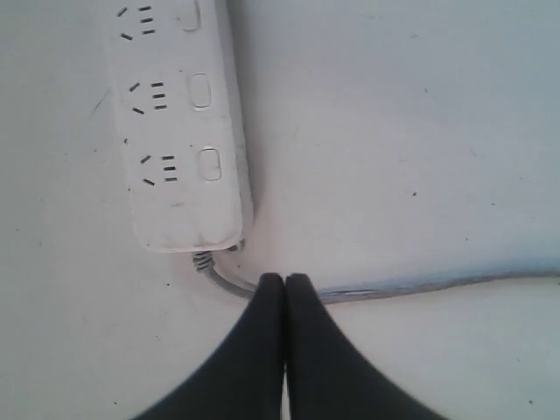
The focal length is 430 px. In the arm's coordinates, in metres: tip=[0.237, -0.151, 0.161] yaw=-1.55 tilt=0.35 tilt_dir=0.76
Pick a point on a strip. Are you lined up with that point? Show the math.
Strip: pixel (179, 131)
Spot straight below the gripper: (337, 222)
Error right in the image ≈ -0.086 m
Error up in the image ≈ 0.053 m
Image right, in the arm's axes = (cos(yaw), sin(yaw)) = (cos(-1.55), sin(-1.55)) = (0.021, -1.000)
Image up, in the arm's axes = (-sin(yaw), cos(yaw)) = (1.000, 0.021)
Move = error right * image right + error up * image up = -0.086 * (0.021, -1.000) + 0.053 * (1.000, 0.021) = (0.051, 0.087) m
Target = tip + move = (0.237, -0.151) + (0.051, 0.087) = (0.288, -0.064) m
Length of the move = sqrt(0.051^2 + 0.087^2) = 0.101 m
Lined up (within 0.02 m)? 0.101 >= 0.02, so no
